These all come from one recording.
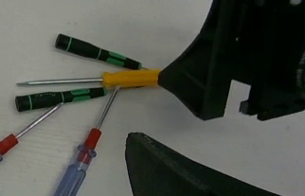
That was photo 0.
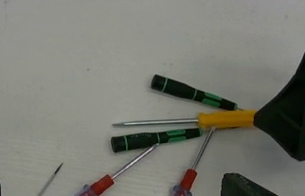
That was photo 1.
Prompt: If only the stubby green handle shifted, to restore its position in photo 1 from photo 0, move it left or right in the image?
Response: Right.

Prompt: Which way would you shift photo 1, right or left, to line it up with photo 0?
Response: Left.

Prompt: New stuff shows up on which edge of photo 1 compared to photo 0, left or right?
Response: Left.

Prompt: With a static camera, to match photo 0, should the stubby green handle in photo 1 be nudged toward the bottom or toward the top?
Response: Toward the top.

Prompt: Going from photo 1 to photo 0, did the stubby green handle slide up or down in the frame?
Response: Up.

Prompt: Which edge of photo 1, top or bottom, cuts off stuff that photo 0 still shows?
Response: Bottom.

